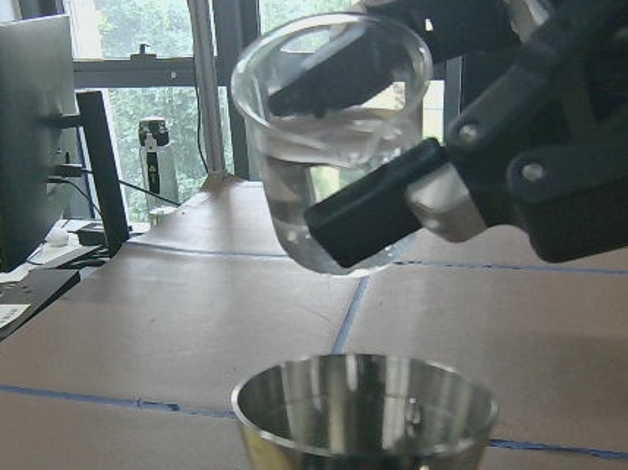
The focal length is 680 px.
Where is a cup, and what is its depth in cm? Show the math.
Position in the image: (321, 132)
Endpoints: (303, 265), (341, 13)
Apparent size = √((341 − 303)² + (265 − 13)²) = 255 px
True size ≈ 7.0 cm
Distance = focal length × true size / apparent size = 680 × 7.0 / 255 = 18.7 cm
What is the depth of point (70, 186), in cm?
118.9
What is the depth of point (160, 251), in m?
1.074
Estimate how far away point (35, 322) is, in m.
0.856
